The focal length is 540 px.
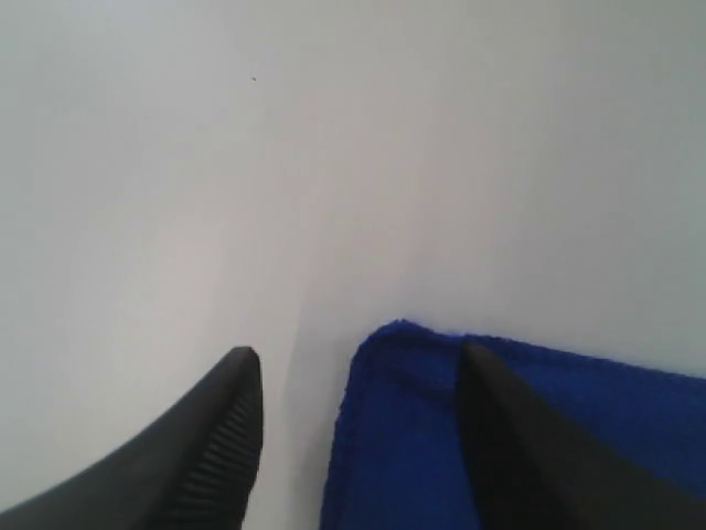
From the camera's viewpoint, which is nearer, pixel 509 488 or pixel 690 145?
pixel 509 488

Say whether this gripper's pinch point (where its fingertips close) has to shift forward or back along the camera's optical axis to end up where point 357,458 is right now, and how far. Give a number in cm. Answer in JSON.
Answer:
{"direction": "forward", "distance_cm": 3.4}

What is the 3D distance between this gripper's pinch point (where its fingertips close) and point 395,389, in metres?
0.041

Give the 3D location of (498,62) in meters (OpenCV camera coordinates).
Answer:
(0.048, -0.058, 0.179)

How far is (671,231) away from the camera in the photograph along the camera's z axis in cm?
16.9

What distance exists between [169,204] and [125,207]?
1.3 cm

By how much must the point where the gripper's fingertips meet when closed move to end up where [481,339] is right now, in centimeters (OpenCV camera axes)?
(3.7, -0.3, 4.0)

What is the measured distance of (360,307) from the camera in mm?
163

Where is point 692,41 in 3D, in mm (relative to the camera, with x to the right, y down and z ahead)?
(113, -66, 181)

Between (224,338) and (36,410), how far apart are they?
5.6 centimetres

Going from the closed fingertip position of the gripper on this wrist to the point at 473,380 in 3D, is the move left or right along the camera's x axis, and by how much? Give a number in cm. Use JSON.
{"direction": "right", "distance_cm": 2.2}

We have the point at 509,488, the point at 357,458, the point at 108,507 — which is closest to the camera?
the point at 108,507

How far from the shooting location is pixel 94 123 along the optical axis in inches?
6.78

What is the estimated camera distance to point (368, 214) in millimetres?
169

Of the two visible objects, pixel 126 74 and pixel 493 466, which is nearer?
pixel 493 466

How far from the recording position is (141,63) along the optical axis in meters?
0.176

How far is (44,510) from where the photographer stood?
0.062 metres

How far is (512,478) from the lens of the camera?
0.277ft

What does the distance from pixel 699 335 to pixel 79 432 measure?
0.599 ft

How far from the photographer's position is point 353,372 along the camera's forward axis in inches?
6.21

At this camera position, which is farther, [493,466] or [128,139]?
[128,139]

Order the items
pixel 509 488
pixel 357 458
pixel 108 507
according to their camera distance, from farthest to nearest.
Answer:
pixel 357 458 → pixel 509 488 → pixel 108 507

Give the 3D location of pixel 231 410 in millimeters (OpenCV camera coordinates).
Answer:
(-21, 29, 93)

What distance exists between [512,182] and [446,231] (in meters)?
0.026

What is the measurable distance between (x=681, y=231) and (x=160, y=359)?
16.2 cm

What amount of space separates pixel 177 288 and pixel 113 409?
0.038m

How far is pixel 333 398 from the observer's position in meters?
0.158
